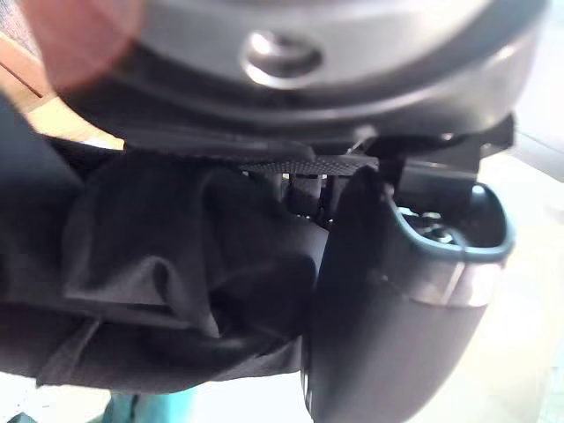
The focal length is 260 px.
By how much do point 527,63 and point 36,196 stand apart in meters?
0.10

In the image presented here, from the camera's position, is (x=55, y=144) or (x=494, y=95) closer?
(x=494, y=95)

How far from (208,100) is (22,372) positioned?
85mm

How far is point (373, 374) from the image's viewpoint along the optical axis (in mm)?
59

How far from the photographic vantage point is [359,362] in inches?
2.33

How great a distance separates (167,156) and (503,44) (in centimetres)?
7.5

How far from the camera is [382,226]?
51mm

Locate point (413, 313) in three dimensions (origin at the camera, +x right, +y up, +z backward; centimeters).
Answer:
(2.3, -1.6, -4.9)

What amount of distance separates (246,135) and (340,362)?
0.186ft

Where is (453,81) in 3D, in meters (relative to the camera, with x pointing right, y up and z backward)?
(0.027, 0.025, -0.045)

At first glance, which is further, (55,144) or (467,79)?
(55,144)

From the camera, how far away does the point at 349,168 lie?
87 mm

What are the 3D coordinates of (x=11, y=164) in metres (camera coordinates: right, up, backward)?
(-0.065, 0.014, -0.059)

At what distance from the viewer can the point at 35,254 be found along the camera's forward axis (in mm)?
62

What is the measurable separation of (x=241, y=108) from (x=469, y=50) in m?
0.04

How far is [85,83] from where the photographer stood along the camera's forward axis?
0.157 ft

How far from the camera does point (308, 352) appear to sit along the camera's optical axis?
0.08 m

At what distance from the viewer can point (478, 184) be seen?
5.8 centimetres

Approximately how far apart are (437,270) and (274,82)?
0.04 meters

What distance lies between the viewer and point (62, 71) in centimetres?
4.6
